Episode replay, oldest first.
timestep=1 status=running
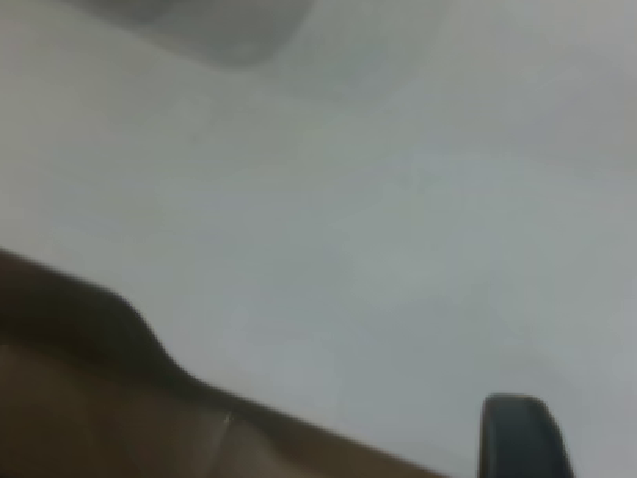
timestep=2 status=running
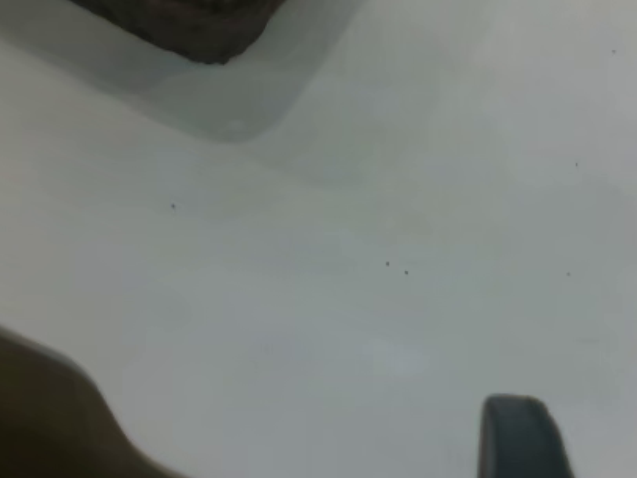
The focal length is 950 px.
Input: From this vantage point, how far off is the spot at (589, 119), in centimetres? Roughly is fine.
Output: approximately 49 centimetres
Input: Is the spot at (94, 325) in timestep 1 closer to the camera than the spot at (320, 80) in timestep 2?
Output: no
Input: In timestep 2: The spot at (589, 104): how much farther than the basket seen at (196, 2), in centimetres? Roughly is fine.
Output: approximately 11 centimetres
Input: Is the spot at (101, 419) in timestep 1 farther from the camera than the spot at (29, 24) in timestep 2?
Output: yes
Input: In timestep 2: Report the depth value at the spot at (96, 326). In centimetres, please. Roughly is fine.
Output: approximately 43 centimetres
